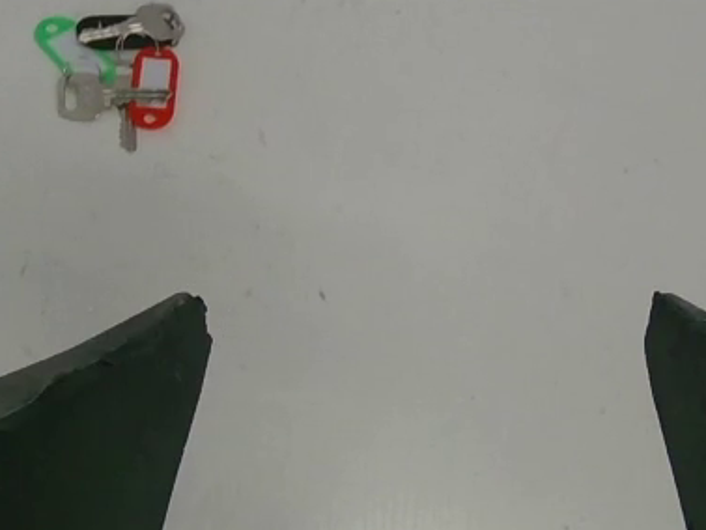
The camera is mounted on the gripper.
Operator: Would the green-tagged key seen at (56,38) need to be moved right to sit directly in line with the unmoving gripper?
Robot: yes
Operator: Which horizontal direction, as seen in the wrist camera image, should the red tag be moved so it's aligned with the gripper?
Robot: right
